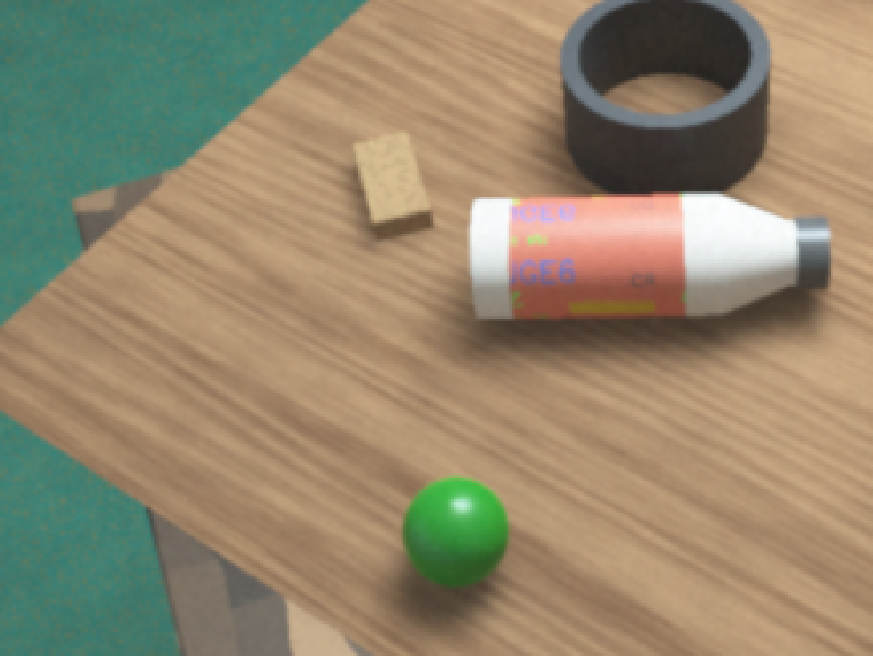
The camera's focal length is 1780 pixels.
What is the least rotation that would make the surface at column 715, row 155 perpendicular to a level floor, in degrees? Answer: 0
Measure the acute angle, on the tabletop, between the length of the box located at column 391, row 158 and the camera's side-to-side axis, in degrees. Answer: 77
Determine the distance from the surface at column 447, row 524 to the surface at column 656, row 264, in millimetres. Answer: 141
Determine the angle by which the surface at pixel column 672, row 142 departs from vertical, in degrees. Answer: 1
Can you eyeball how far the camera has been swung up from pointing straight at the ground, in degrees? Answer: 39
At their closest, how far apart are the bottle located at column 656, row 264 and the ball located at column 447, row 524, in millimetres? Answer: 84
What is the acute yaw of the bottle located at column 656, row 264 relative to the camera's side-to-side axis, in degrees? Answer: 4
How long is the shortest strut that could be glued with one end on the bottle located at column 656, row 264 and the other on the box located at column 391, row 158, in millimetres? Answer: 29
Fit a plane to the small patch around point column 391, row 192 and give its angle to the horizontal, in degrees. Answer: 0
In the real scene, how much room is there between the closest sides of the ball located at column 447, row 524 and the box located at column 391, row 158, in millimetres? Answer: 148
